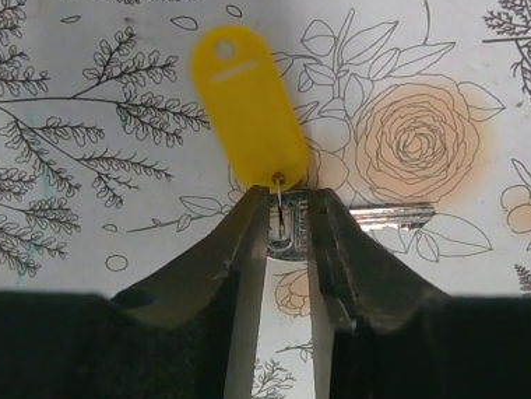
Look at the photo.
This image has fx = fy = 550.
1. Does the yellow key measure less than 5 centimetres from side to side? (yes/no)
Yes.
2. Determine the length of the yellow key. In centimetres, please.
About 4.8 centimetres.
